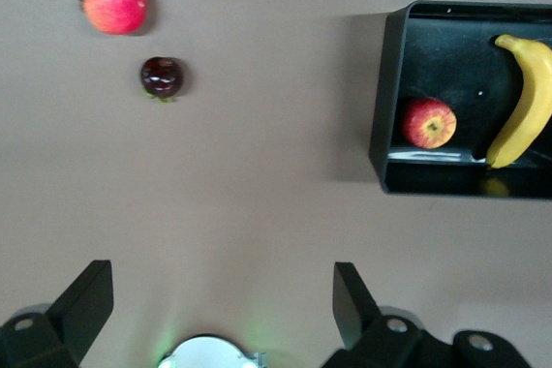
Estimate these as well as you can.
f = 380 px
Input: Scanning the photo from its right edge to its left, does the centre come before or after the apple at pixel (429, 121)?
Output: after
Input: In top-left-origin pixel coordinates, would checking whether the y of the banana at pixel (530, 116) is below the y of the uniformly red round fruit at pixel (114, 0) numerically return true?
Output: no
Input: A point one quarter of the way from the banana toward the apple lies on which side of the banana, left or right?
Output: left
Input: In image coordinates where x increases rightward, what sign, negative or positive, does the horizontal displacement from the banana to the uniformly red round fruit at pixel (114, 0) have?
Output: negative
